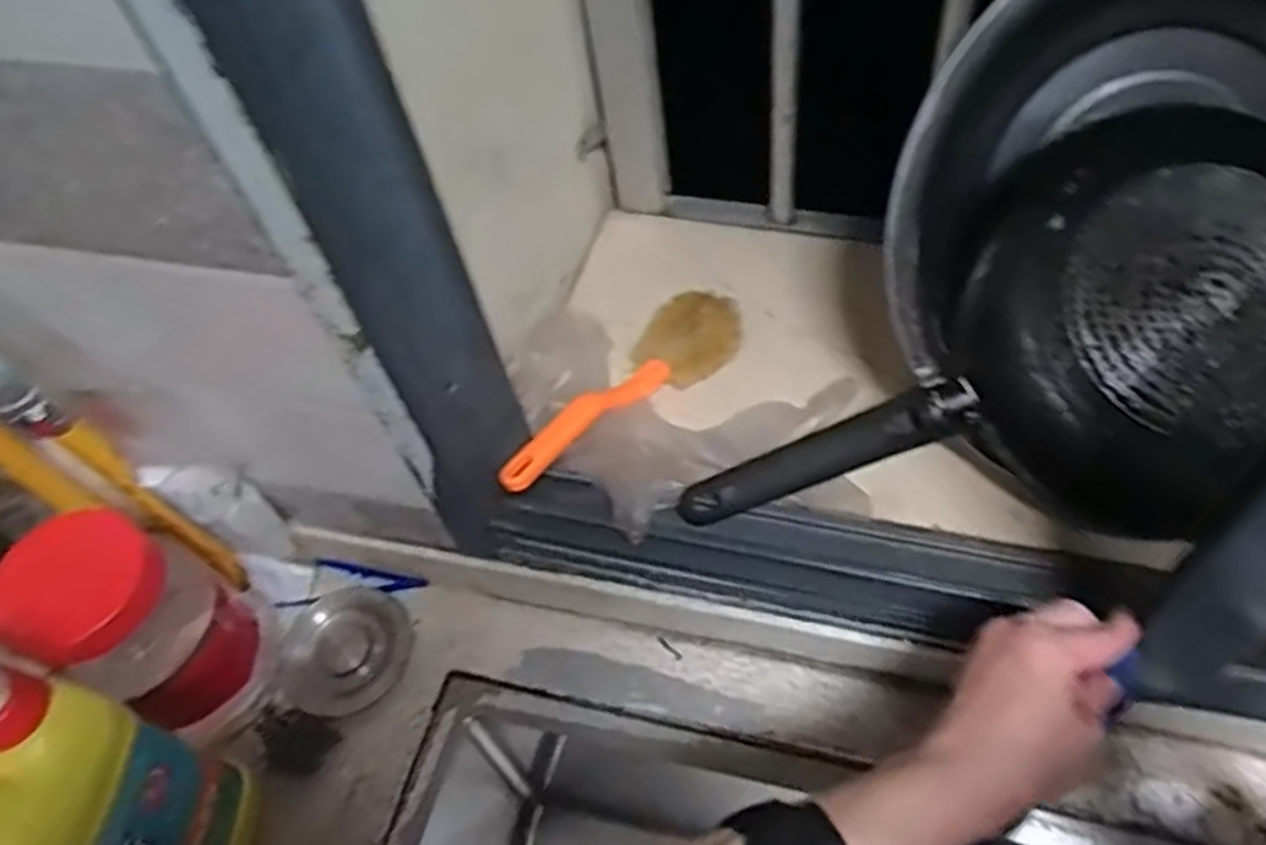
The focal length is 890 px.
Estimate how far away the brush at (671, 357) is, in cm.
60.7
